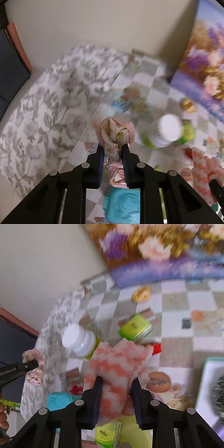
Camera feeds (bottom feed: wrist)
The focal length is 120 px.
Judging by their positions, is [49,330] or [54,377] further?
[49,330]

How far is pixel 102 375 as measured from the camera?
4.28 inches

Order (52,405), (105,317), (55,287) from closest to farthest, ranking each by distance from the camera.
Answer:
(52,405) → (105,317) → (55,287)

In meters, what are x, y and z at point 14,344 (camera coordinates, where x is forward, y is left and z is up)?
(1.055, 1.099, -0.065)

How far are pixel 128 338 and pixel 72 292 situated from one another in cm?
48.1

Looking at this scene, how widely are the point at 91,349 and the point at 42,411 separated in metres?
0.182

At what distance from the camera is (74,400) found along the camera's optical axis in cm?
18.5

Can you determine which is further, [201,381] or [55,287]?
[55,287]

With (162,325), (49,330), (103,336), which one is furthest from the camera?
(49,330)

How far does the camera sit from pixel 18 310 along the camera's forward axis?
0.940m

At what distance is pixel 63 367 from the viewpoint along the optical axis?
1.156ft

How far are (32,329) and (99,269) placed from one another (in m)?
1.323

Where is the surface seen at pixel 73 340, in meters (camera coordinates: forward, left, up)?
(0.212, 0.069, -0.007)

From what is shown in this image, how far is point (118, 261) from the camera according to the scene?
30.0 cm

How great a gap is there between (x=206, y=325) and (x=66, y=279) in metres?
0.596

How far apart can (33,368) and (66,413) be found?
14.2cm

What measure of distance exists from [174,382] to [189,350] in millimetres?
66

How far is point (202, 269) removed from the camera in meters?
0.215

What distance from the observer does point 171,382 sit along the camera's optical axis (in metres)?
0.183

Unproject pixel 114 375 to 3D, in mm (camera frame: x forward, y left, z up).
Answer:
(102, -2, -34)

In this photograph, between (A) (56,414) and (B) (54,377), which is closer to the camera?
(A) (56,414)

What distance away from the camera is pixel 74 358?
0.343m

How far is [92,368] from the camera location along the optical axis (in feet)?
0.408
